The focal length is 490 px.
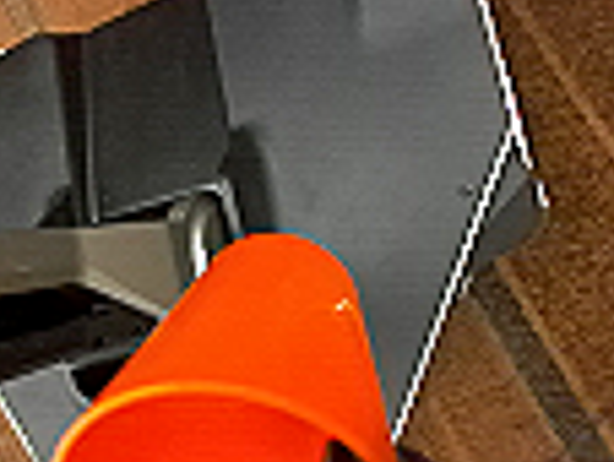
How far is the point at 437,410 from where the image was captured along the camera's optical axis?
688 mm

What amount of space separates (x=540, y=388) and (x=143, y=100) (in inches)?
23.98

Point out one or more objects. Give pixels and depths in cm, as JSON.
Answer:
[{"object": "orange-red plastic bowl", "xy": [241, 383], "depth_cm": 9.9}]

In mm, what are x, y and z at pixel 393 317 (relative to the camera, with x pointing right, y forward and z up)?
(70, 396, -70)

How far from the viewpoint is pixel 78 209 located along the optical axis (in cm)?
50.9

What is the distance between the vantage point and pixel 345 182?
0.418 meters

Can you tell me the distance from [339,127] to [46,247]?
0.256 metres

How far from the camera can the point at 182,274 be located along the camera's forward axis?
35.2cm

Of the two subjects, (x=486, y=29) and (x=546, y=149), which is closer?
(x=486, y=29)

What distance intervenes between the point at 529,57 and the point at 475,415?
48.1 centimetres

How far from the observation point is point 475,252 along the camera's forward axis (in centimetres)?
41.4

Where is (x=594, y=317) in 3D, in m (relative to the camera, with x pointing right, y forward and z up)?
(0.364, 0.630, -0.111)

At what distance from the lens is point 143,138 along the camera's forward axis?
0.517 metres

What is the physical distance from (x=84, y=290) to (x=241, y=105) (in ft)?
0.778

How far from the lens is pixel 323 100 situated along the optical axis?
0.432 m

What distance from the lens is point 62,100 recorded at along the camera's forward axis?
20.69 inches

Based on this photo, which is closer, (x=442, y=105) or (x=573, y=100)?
(x=442, y=105)
